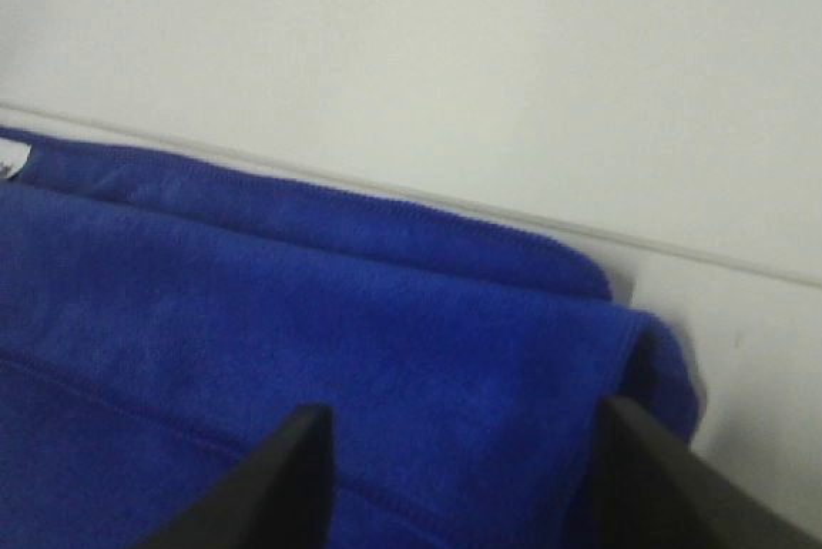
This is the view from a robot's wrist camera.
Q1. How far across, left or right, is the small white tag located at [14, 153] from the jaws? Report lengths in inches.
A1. left by 7.1in

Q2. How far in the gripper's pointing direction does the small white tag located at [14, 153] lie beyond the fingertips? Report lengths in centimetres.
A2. 20.2cm

